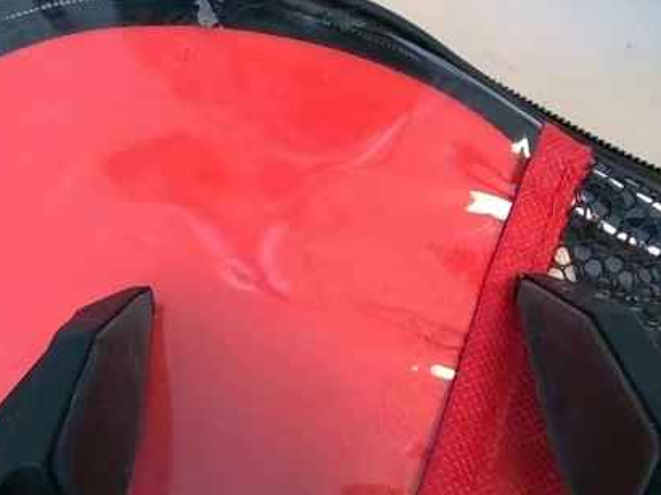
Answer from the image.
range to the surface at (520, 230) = 129 millimeters.
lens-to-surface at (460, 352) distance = 120 millimeters.
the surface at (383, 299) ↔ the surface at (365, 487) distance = 35 millimeters.
